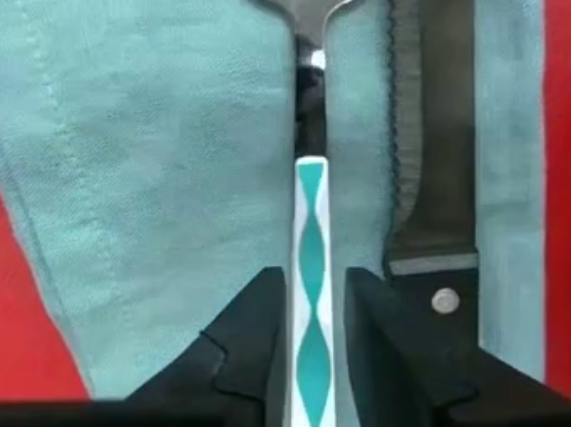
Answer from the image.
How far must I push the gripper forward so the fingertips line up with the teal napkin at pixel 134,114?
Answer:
It's 1.4 centimetres.
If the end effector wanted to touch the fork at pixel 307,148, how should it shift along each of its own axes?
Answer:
Go 0.3 centimetres left, 2.7 centimetres up and 1.6 centimetres forward.
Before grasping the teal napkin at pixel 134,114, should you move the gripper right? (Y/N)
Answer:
N
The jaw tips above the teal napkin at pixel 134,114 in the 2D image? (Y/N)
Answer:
N.
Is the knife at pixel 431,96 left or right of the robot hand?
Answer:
right
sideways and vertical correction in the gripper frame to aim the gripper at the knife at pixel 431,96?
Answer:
It's 2.3 centimetres right and 3.8 centimetres up.
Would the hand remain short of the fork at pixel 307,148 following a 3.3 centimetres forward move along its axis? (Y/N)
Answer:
N
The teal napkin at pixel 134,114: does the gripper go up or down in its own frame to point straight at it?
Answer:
Move up.
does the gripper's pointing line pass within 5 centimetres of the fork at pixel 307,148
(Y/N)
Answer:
Y
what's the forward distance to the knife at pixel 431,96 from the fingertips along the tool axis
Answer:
1.6 centimetres.
